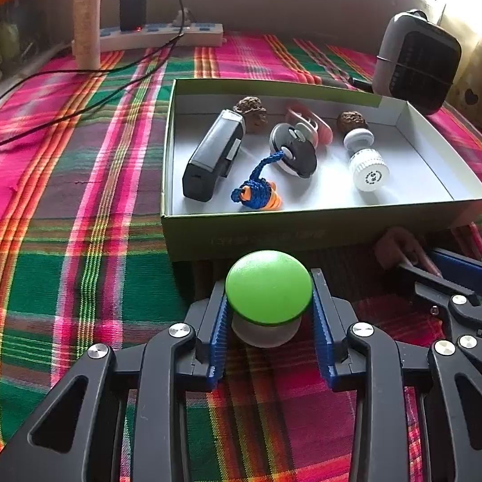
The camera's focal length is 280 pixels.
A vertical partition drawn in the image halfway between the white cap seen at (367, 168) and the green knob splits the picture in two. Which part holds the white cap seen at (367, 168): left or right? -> right
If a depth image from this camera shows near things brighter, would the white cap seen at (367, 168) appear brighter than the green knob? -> no
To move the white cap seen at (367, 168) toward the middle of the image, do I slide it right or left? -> left
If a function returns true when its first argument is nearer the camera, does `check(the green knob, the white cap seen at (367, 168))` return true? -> yes
